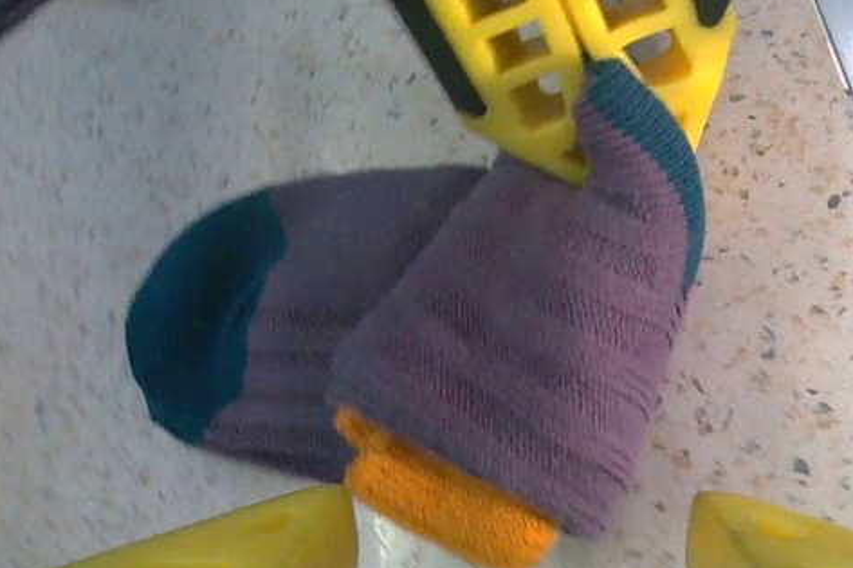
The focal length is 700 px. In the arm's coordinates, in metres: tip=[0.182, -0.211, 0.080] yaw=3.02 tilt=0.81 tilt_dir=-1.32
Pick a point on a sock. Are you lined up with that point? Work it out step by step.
Sock: pixel (247, 302)
Where the gripper would land, going straight down: (586, 516)
Offset right in the image ~ -0.098 m
Offset up in the image ~ 0.051 m
Image right, in the arm's axes = (cos(yaw), sin(yaw)) = (cos(3.02), sin(3.02)) = (-0.993, 0.121)
Image up, in the arm's axes = (-sin(yaw), cos(yaw)) = (-0.121, -0.993)
Move = offset right * image right + offset up * image up = -0.098 * (-0.993, 0.121) + 0.051 * (-0.121, -0.993) = (0.091, -0.063) m
Goal = tip + move = (0.182, -0.211) + (0.091, -0.063) = (0.273, -0.274) m
Distance to move = sqrt(0.091**2 + (-0.063)**2) = 0.111 m
Lined up (within 0.02 m)? 0.111 >= 0.02, so no
